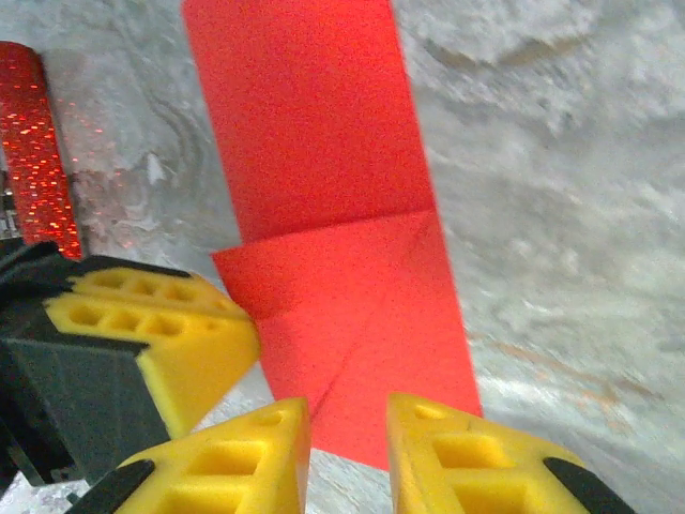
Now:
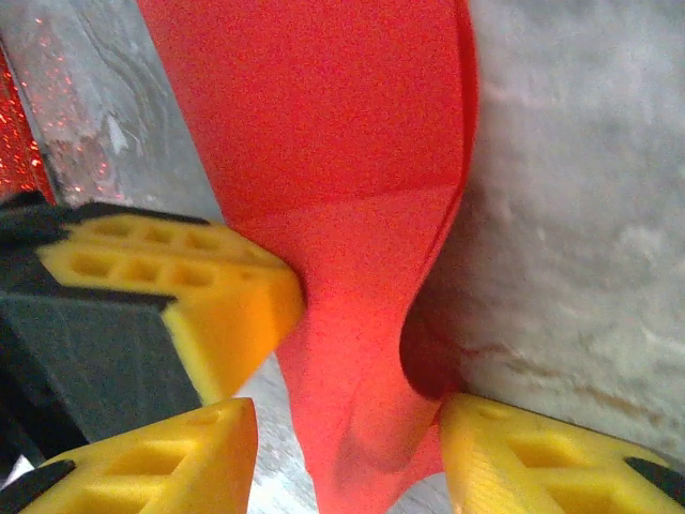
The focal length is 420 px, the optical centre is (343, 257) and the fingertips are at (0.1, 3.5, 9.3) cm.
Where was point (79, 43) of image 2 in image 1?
[133, 96]
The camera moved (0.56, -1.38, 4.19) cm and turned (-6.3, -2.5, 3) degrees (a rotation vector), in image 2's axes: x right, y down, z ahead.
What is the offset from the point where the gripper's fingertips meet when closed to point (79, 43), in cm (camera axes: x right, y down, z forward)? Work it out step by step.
Match in image 1: (133, 96)
Lens distortion: small
Corrected for the turn = (133, 96) rotated by (6.3, 2.5, -3) degrees = (137, 56)
Parallax in x = 137 - 79 = 58 px
Pixels from centre = 137 - 343 = -206 px
Depth = (focal length · move right - pixels from centre · move ahead) / parallax = (420 · 0.56 - (-206) · 4.19) / 58 = (235.2 - (-863.14)) / 58 = 1098.34 / 58 = 18.9 cm
Right of the camera ≈ -12.0 cm
Down from the camera ≈ -9.7 cm
Offset = (right, down, depth) - fingertips = (-12.0, -9.7, 18.9) - (0.1, 3.5, 9.3) = (-12.1, -13.2, 9.6) cm
Between the fingers? no
